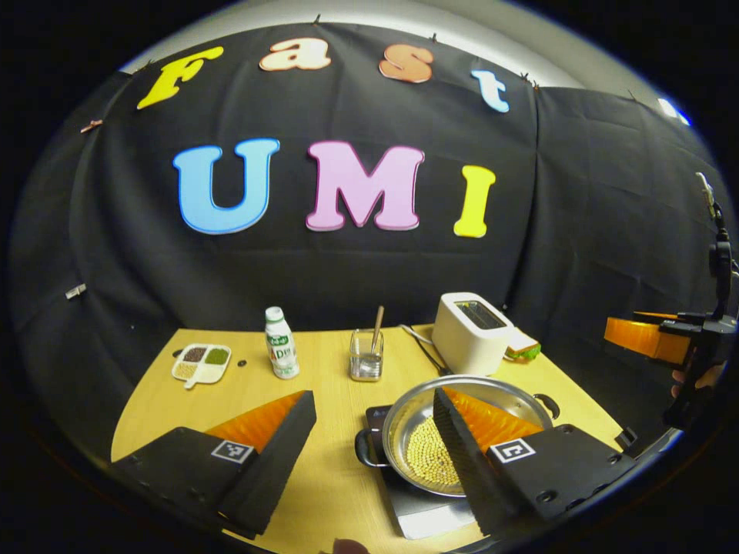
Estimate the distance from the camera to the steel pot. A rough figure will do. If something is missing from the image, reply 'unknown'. 340 mm
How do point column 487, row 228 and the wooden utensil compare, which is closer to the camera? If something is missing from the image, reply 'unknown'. the wooden utensil
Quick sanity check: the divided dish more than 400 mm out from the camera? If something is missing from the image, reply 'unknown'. yes
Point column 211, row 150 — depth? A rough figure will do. 520 mm
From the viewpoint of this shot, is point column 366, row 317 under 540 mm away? no
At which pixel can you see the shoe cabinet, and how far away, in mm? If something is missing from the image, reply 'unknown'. unknown
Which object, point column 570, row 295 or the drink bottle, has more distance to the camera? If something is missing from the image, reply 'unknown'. point column 570, row 295
